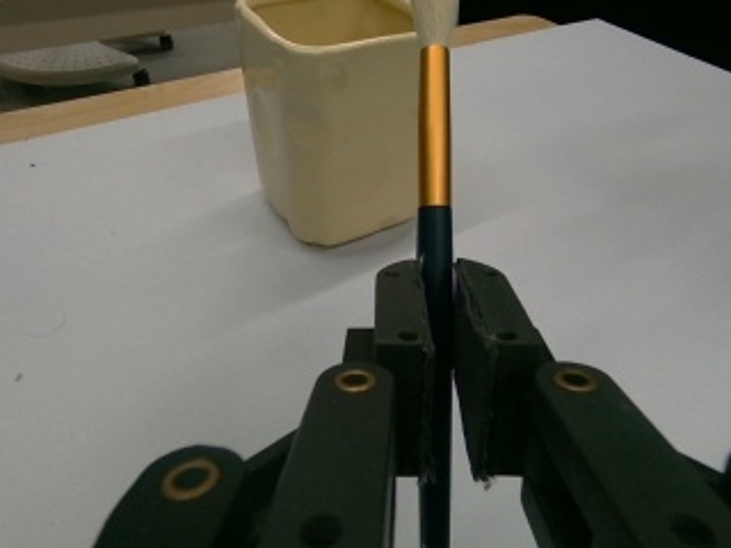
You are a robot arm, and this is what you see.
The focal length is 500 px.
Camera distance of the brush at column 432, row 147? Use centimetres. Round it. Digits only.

9

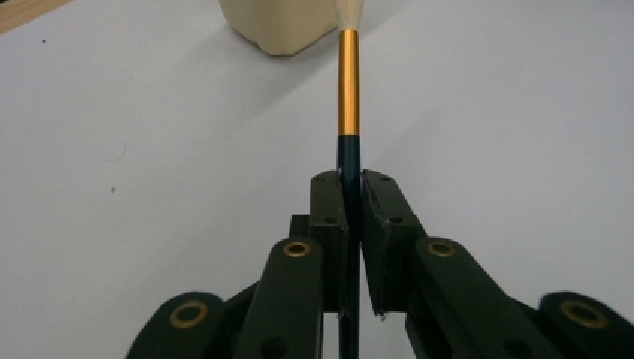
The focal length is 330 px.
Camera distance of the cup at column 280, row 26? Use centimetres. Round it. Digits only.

21

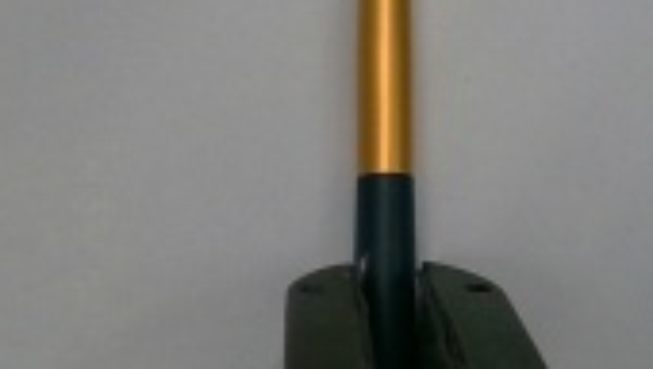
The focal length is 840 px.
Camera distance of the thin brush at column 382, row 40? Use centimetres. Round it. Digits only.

11

